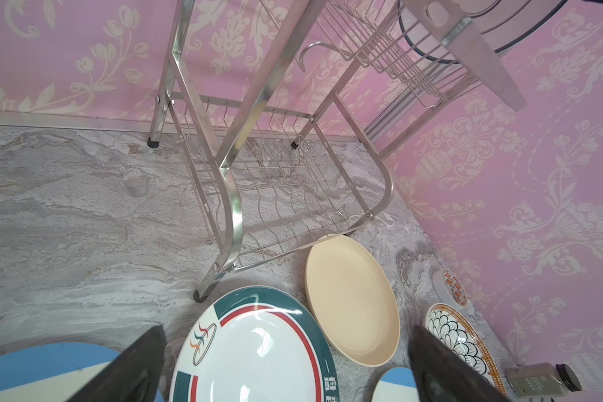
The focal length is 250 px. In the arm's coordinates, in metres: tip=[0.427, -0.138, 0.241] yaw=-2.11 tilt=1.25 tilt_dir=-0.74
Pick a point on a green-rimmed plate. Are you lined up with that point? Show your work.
Green-rimmed plate: at (255, 372)
Spot straight below the gripper: (159, 401)
Error right in the picture ≈ 0.098 m
Error up in the picture ≈ 0.029 m
Picture right, in the arm's axes = (cos(yaw), sin(yaw)) = (cos(-2.11), sin(-2.11)) = (-0.513, -0.858)
Picture up, in the arm's axes = (-sin(yaw), cos(yaw)) = (0.858, -0.513)
Move = error right × picture right + error up × picture up = 0.098 × (-0.513, -0.858) + 0.029 × (0.858, -0.513) = (-0.025, -0.099) m
New position = tip + move = (0.427, -0.138) + (-0.025, -0.099) = (0.402, -0.237) m
Distance to move = √((-0.025)² + (-0.099)²) = 0.102 m
Lined up (within 0.02 m)? 0.102 ≥ 0.02, so no
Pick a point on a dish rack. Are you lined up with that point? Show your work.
Dish rack: at (275, 201)
Spot straight below the gripper: (159, 401)
Error right in the picture ≈ 0.117 m
Error up in the picture ≈ 0.282 m
Picture right, in the arm's axes = (cos(yaw), sin(yaw)) = (cos(-2.11), sin(-2.11)) = (-0.513, -0.858)
Picture up, in the arm's axes = (-sin(yaw), cos(yaw)) = (0.858, -0.513)
Move = error right × picture right + error up × picture up = 0.117 × (-0.513, -0.858) + 0.282 × (0.858, -0.513) = (0.182, -0.245) m
New position = tip + move = (0.427, -0.138) + (0.182, -0.245) = (0.609, -0.383) m
Distance to move = √(0.182² + (-0.245)²) = 0.305 m
Lined up (within 0.02 m)? 0.305 ≥ 0.02, so no
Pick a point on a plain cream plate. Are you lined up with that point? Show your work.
Plain cream plate: at (350, 295)
Spot straight below the gripper: (159, 401)
Error right in the picture ≈ 0.274 m
Error up in the picture ≈ 0.150 m
Picture right, in the arm's axes = (cos(yaw), sin(yaw)) = (cos(-2.11), sin(-2.11)) = (-0.513, -0.858)
Picture up, in the arm's axes = (-sin(yaw), cos(yaw)) = (0.858, -0.513)
Move = error right × picture right + error up × picture up = 0.274 × (-0.513, -0.858) + 0.150 × (0.858, -0.513) = (-0.012, -0.312) m
New position = tip + move = (0.427, -0.138) + (-0.012, -0.312) = (0.415, -0.450) m
Distance to move = √((-0.012)² + (-0.312)²) = 0.312 m
Lined up (within 0.02 m)? 0.312 ≥ 0.02, so no
